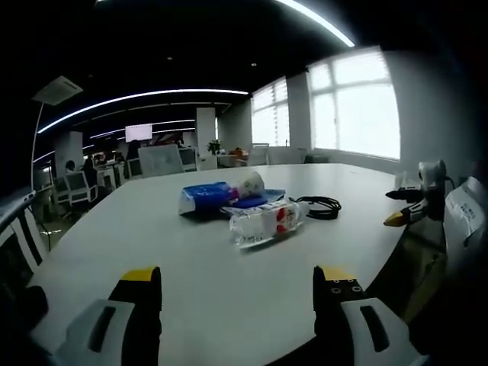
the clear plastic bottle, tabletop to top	2.2 inches
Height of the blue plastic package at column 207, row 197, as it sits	2.7 inches
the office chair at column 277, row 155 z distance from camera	82.1 inches
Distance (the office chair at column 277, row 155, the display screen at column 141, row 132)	114.5 inches
